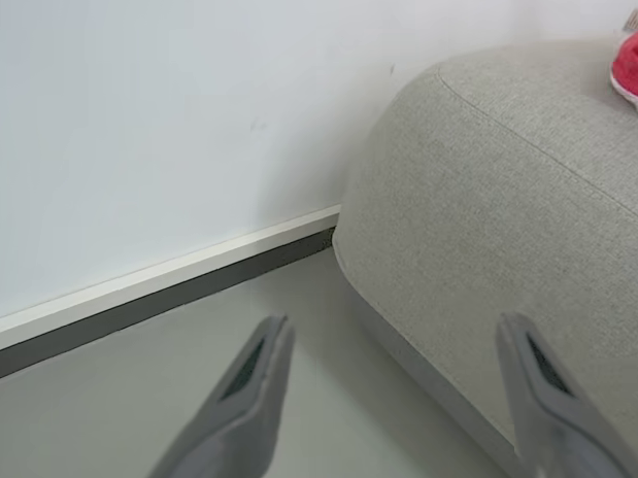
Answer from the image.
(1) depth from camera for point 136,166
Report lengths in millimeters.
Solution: Roughly 467 millimeters from the viewpoint.
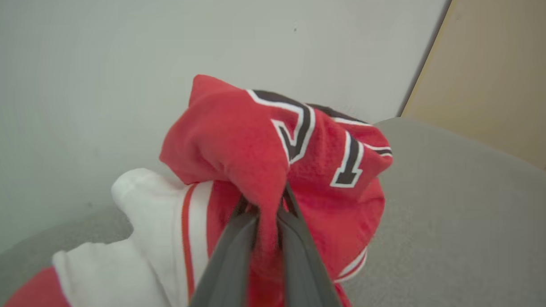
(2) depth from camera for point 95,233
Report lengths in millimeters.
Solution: Roughly 184 millimeters from the viewpoint.
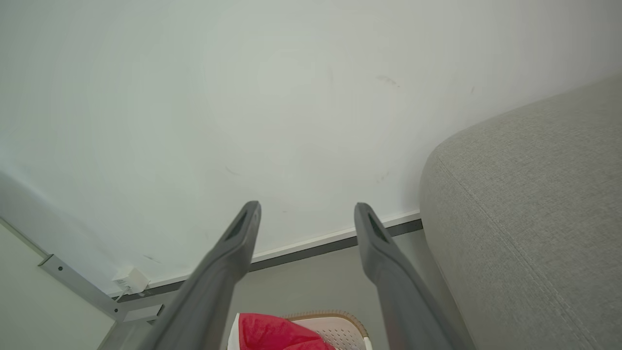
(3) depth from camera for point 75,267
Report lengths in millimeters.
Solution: Roughly 895 millimeters from the viewpoint.
